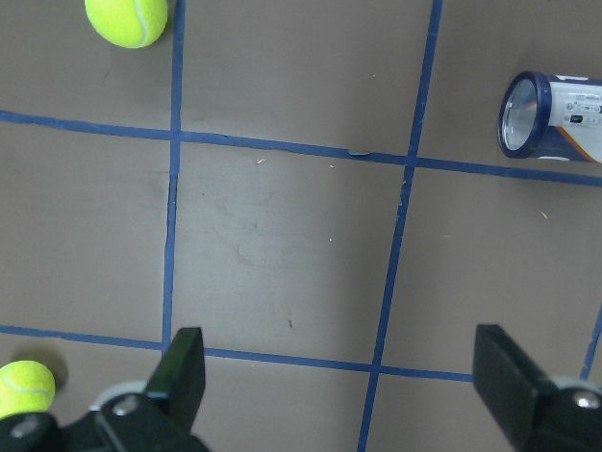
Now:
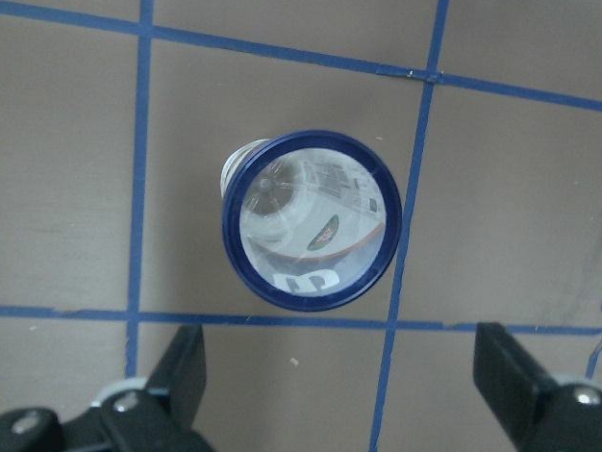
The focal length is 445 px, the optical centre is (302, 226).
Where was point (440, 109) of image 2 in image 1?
out of view
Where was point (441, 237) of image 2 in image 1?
out of view
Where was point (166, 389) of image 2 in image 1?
on the gripper
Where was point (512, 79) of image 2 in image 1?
out of view
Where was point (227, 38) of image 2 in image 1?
out of view
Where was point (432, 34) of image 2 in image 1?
out of view
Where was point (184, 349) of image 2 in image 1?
on the gripper
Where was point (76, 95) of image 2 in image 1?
out of view
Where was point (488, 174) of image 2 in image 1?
out of view
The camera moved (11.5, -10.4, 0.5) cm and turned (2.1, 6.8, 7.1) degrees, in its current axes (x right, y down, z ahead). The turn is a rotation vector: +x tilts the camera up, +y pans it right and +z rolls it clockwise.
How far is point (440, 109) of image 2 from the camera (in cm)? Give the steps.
Same point in image 1: out of view, so can't triangulate
Estimated depth ≈ 46.9 cm
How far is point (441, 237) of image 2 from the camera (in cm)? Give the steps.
Same point in image 1: out of view, so can't triangulate
Estimated depth ≈ 48.9 cm
